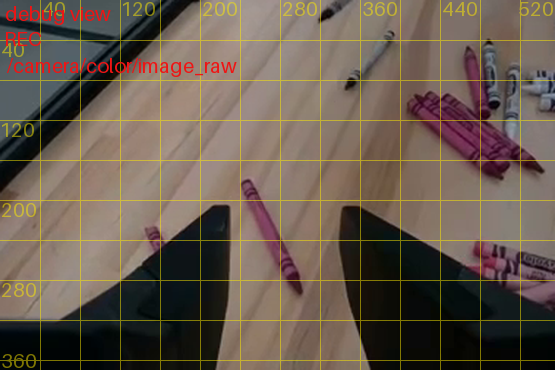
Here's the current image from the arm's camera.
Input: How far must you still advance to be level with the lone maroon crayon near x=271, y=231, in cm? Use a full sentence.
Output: Counting only the direction the gripper points, the lone maroon crayon near x=271, y=231 is ahead of the jaw tips by 16.7 cm.
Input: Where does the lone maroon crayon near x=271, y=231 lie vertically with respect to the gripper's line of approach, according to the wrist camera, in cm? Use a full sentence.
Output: In the eye-in-hand camera, the up/down gap between the gripper's aim and the lone maroon crayon near x=271, y=231 is 9.7 cm down.
